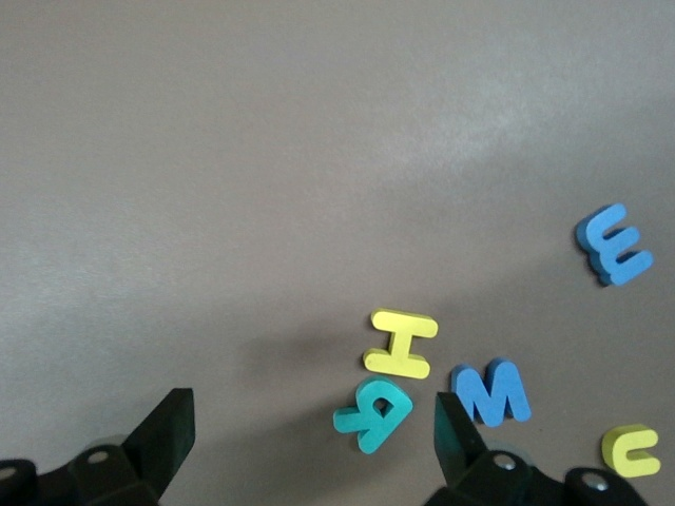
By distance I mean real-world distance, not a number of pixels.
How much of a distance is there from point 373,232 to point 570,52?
0.134 metres

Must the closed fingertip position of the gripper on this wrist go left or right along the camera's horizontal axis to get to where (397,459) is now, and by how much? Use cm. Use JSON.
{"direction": "right", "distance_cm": 3.9}

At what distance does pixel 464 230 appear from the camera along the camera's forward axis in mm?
203

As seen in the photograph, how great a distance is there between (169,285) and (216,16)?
0.130 m

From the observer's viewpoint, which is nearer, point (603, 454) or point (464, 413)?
point (464, 413)

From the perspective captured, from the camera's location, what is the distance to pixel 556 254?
206 millimetres

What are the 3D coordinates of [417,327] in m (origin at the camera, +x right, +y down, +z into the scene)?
(0.037, 0.033, 0.196)

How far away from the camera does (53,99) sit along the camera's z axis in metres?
0.189

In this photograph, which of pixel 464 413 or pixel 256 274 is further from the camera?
pixel 256 274

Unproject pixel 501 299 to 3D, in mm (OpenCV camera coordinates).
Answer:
(81, 21, 205)

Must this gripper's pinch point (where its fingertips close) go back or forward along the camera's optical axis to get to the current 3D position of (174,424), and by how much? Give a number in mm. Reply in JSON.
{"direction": "back", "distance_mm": 31}

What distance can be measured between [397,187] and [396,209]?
0.011 meters

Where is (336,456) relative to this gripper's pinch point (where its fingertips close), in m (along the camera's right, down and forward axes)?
(0.008, 0.038, 0.040)

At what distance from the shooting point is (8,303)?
0.627ft

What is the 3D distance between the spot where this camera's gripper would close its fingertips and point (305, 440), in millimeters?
49

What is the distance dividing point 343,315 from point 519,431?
0.359 feet

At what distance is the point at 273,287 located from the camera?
0.199 meters

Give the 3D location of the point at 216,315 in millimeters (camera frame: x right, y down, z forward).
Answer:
(-60, 28, 198)

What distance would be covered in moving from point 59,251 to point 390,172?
0.162 m

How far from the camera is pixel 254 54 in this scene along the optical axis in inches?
7.63

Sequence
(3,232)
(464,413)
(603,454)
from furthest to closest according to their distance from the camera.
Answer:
(603,454)
(3,232)
(464,413)

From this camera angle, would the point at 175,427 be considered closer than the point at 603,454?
Yes

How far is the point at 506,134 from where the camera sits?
0.202 metres

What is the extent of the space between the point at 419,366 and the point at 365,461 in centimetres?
5.7

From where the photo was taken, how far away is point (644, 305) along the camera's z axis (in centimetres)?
21.0

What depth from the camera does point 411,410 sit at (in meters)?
0.205

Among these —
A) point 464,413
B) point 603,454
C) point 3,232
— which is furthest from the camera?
point 603,454
